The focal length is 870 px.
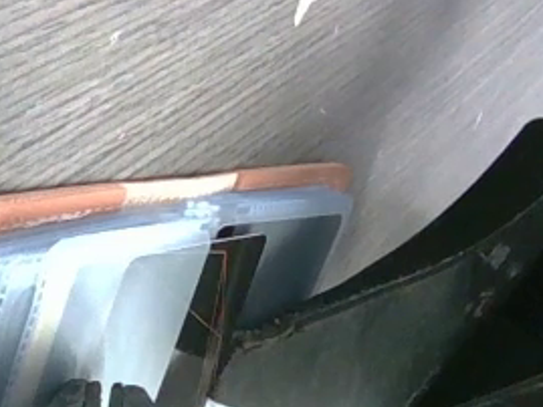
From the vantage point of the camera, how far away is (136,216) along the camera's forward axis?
15.0 centimetres

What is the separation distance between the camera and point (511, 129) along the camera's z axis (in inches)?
16.43

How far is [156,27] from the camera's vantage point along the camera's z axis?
143 millimetres

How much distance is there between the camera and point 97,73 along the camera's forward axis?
5.27 inches

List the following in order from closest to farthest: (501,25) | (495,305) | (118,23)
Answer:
(118,23)
(495,305)
(501,25)

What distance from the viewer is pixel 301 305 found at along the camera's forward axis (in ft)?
0.682

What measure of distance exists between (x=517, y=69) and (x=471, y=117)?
4.2 centimetres

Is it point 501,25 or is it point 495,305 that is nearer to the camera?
point 495,305

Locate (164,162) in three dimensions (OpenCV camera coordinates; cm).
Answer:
(-2.0, -0.8, 16.3)

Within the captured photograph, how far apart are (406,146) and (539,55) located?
5.20 inches

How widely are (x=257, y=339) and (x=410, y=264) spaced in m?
0.047

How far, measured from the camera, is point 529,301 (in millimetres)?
242

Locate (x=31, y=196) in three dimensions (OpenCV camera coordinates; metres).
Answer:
(-0.037, -0.001, 0.130)

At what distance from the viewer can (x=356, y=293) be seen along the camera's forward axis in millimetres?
212

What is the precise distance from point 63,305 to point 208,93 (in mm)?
54

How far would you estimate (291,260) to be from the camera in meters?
0.209

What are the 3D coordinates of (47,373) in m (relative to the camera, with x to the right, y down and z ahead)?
(-0.036, 0.028, 0.136)

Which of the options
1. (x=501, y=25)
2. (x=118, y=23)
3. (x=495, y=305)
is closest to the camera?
(x=118, y=23)

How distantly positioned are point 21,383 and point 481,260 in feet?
0.433

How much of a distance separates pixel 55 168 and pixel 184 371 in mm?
63

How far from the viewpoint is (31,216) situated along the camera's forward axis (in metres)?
0.130

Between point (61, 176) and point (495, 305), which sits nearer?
point (61, 176)
